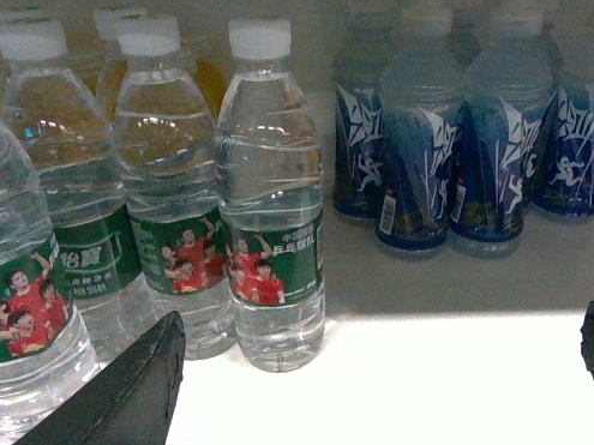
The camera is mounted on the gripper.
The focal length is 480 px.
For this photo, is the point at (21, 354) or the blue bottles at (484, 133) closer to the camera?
Closer: the point at (21, 354)
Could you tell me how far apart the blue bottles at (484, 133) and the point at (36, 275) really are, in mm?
Looks like 328 mm.
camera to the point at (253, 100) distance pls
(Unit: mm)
The depth is 258 mm.
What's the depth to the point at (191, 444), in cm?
Roughly 29.5 cm.
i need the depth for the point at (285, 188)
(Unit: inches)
Around 10.7 in.
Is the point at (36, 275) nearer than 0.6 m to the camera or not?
Yes.
